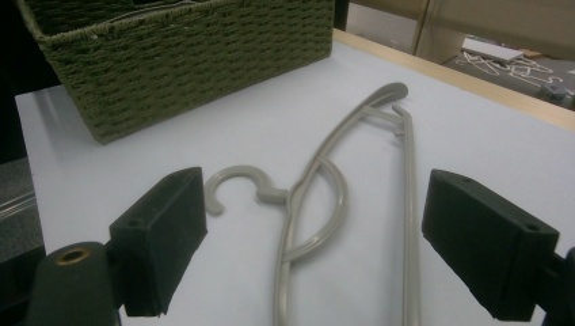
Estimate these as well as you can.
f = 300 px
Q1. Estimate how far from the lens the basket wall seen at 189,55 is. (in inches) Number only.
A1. 13.7

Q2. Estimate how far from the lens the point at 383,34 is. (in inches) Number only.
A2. 84.9

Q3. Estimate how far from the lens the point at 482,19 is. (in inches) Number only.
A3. 55.8

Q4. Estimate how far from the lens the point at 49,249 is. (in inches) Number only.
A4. 9.4

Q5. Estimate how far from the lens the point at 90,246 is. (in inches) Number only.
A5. 2.5

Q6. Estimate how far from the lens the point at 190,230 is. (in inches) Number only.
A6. 3.4

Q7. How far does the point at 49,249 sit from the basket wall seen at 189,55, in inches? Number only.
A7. 9.4

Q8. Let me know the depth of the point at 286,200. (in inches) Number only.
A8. 10.1

